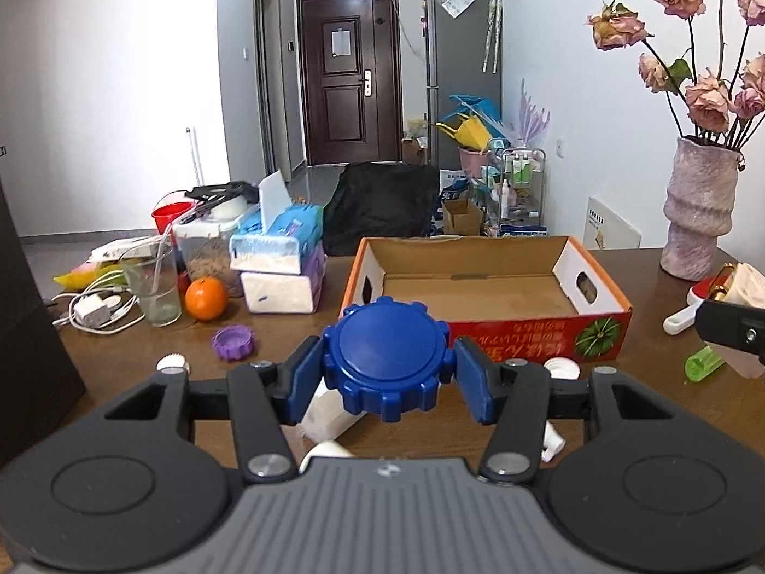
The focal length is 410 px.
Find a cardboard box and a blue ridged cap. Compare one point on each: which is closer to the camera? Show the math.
Cardboard box: at (463, 217), depth ≈ 241.5 cm
Blue ridged cap: at (387, 360), depth ≈ 14.1 cm
Comparison: 14.1 < 241.5
Answer: blue ridged cap
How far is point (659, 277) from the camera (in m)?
0.618
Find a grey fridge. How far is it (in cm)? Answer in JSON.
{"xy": [454, 41], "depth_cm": 282.7}
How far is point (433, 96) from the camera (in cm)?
302.6
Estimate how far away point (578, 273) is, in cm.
56.0
